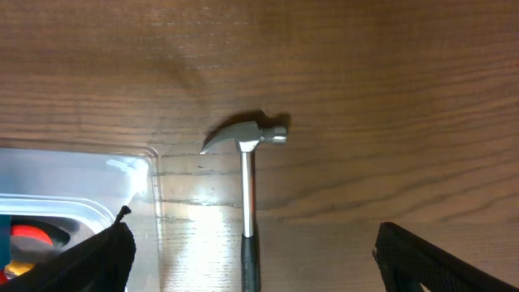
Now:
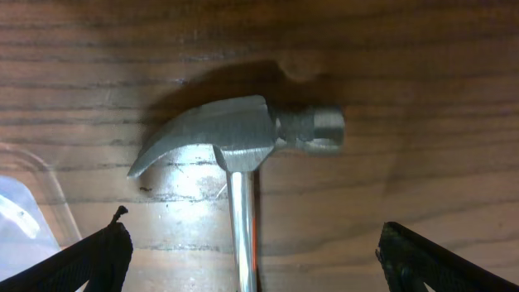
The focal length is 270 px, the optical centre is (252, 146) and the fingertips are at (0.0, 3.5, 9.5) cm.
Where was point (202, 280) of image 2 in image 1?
[222, 228]
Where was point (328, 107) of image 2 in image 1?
[280, 125]
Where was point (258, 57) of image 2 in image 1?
[254, 106]
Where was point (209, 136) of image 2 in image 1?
[234, 135]
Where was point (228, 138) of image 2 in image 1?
[241, 136]
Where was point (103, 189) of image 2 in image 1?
[180, 167]
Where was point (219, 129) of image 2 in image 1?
[237, 133]
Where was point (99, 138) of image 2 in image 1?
[185, 141]
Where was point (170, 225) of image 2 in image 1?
[209, 189]
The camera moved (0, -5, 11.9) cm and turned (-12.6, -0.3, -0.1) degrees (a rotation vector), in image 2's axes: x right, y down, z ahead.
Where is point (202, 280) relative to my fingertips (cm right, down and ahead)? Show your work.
In image 1: (222, 228)
Lens distortion: small
With the camera's turn undone = (222, 228) rotated by (12.6, 0.3, 0.1) degrees = (225, 166)
Shift in y = 166 − 280 = -114 px
Pixels from centre = 166 − 146 = 20 px
Depth = (focal length × move down − pixels from centre × move ahead) ÷ shift = (270 × (-5) − 20 × 11.9) ÷ (-114) = (-1350 − 238) ÷ (-114) = -1588 ÷ (-114) = 13.9 cm
Right of the camera = (x − centre x) × depth ÷ focal length = (202 − 252) × 13.9 ÷ 270 = -2.6 cm
Down from the camera = (y − centre y) × depth ÷ focal length = (280 − 146) × 13.9 ÷ 270 = 6.9 cm
From the fingertips = (right, down, depth) − fingertips = (-2.6, 6.9, 13.9) − (0.0, 3.5, 9.5) = (-2.6, 3.4, 4.4) cm
Is that point where the fingertips would close? no
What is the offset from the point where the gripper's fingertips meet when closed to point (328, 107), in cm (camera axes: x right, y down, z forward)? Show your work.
In image 1: (280, 125)
Lens distortion: small
With the camera's turn undone = (280, 125) rotated by (12.6, 0.3, 0.1) degrees = (283, 63)
Shift in x = 283 − 328 = -45 px
Pixels from centre = 283 − 252 = 31 px
Depth = (focal length × move right − pixels from centre × move ahead) ÷ shift = (270 × 0 − 31 × 11.9) ÷ (-45) = (0 − 368.9) ÷ (-45) = -368.9 ÷ (-45) = 8.2 cm
Right of the camera = (x − centre x) × depth ÷ focal length = (328 − 252) × 8.2 ÷ 270 = 2.3 cm
Down from the camera = (y − centre y) × depth ÷ focal length = (107 − 146) × 8.2 ÷ 270 = -1.2 cm
From the fingertips = (right, down, depth) − fingertips = (2.3, -1.2, 8.2) − (0.0, 3.5, 9.5) = (2.3, -4.7, -1.3) cm
Is that point where the fingertips would close? no
